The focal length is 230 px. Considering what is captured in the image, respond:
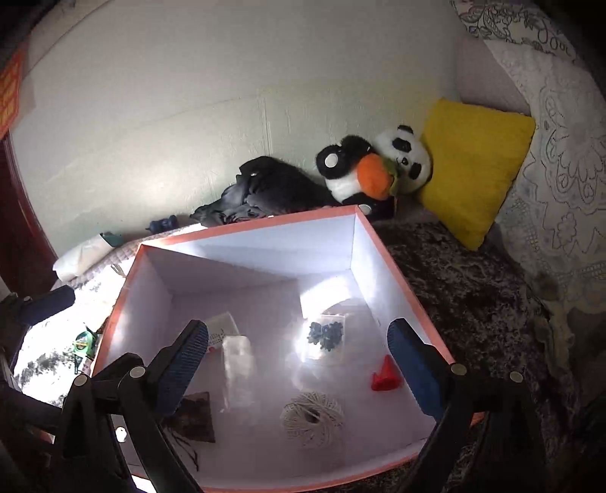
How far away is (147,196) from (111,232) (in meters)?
0.216

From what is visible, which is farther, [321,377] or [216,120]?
[216,120]

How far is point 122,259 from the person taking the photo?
489mm

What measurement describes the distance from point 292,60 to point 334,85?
128mm

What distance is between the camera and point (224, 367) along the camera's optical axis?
0.270 m

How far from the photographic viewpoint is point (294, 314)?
13.10 inches

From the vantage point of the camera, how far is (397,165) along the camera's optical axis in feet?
1.442

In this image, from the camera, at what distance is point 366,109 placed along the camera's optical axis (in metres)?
0.521

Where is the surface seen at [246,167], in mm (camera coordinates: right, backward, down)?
(-132, -576, -238)

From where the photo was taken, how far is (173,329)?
31.7 centimetres

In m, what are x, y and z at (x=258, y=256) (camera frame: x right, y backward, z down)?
(-0.056, -0.340, -0.001)

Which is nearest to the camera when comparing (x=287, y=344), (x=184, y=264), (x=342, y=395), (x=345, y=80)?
(x=342, y=395)

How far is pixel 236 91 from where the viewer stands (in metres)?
0.458

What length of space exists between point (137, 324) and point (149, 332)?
3.0 centimetres

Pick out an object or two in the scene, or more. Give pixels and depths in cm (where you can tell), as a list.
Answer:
- clear flower-shaped tray (237, 364)
- dark pouch (195, 417): 21.0 cm
- pink-rimmed white box (242, 228): 31.0 cm
- panda plush (373, 167): 42.3 cm

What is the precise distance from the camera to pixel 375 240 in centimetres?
26.2

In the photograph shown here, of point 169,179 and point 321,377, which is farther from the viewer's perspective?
point 169,179

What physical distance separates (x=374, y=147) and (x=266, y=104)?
0.287m
